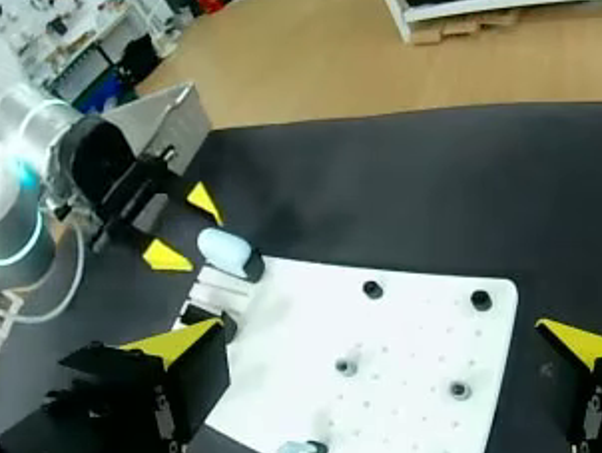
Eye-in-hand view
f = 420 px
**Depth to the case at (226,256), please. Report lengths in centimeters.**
35.3

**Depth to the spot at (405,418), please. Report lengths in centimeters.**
24.1

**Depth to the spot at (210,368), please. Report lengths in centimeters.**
10.3

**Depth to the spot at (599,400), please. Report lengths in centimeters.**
6.1

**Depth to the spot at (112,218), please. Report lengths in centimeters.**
38.5

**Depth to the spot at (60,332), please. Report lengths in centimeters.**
54.0

